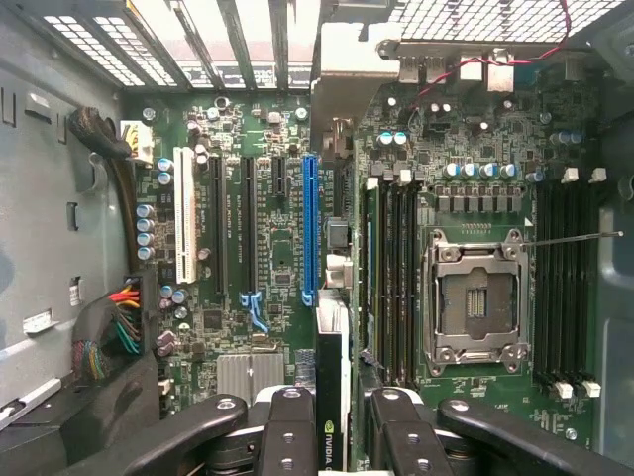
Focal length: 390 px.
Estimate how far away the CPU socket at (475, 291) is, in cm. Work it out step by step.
Actual size: about 8.4 cm
Edges: (475, 243), (475, 363)
Size in pixels = 363 - 243 = 120 px
Distance from the camera = focal length * actual size / size in pixels = 390 * 8.4 / 120 = 27.3 cm
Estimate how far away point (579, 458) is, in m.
0.079
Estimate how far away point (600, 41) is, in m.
0.218
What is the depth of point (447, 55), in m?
0.244
